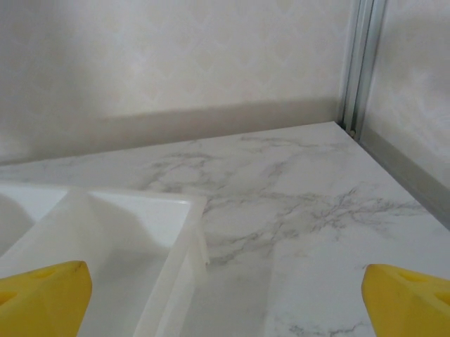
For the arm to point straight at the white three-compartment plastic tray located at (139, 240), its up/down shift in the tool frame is 10 cm down.
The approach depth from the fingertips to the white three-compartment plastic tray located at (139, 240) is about 14 cm.
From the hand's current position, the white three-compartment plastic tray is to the left.
